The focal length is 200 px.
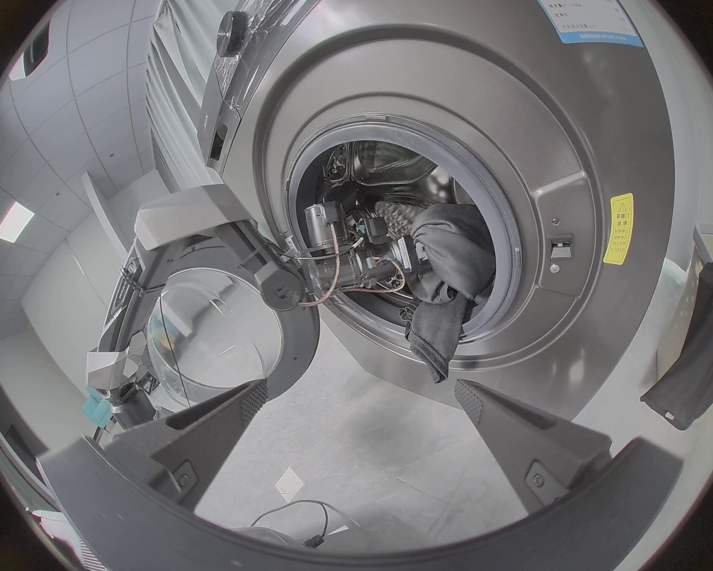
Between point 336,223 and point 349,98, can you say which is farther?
point 336,223

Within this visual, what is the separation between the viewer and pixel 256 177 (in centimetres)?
27.2

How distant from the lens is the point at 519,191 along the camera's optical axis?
0.368ft

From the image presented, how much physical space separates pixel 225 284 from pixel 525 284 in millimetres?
445

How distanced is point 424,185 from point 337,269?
1.060 feet

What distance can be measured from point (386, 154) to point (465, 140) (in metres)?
0.383

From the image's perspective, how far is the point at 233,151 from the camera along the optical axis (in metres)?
0.252

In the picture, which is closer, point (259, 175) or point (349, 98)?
point (349, 98)

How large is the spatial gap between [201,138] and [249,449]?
0.877 metres

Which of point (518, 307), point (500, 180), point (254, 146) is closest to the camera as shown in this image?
point (500, 180)

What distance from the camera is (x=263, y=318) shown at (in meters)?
0.389

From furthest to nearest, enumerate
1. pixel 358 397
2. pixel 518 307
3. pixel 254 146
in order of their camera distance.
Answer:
pixel 358 397
pixel 254 146
pixel 518 307

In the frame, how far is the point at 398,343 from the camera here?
394 millimetres

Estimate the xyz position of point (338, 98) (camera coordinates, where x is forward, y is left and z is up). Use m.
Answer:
(0.138, 0.016, 0.167)

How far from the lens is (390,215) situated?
55.3 cm

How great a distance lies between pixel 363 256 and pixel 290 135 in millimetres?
174

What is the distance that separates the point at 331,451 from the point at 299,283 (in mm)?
481

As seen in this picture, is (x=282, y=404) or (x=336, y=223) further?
(x=282, y=404)

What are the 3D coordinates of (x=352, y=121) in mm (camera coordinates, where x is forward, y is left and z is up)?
(143, 4, 141)

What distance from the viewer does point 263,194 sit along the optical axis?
1.000ft

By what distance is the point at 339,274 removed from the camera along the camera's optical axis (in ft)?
0.812

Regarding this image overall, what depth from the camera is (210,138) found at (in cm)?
24.8

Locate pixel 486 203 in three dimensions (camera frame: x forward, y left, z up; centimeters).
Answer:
(13.0, -9.8, 6.2)
